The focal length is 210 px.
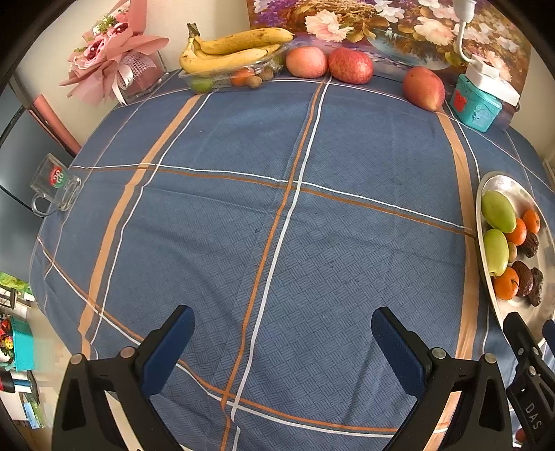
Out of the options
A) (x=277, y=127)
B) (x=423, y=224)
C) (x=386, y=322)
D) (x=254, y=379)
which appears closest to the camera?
(x=386, y=322)

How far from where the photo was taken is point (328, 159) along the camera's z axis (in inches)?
8.45

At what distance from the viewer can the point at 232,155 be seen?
0.232 metres

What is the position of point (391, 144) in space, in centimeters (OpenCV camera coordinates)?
(13.3, -11.9, 21.2)

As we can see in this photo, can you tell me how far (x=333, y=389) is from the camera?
0.138 metres

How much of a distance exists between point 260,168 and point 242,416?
244 mm

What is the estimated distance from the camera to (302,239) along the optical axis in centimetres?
18.7

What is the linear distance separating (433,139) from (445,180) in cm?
7.0

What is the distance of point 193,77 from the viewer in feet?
0.881

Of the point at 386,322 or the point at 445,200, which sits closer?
the point at 386,322

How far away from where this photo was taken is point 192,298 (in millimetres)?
178

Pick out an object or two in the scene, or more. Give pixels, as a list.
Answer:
- clear tray [222,78]

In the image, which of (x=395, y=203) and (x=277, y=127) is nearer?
(x=395, y=203)

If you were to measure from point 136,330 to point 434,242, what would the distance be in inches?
12.36

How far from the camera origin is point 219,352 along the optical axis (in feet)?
0.519

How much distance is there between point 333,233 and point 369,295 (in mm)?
63

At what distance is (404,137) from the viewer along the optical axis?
214mm

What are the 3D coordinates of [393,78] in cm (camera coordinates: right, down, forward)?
(21.5, -31.5, 27.3)
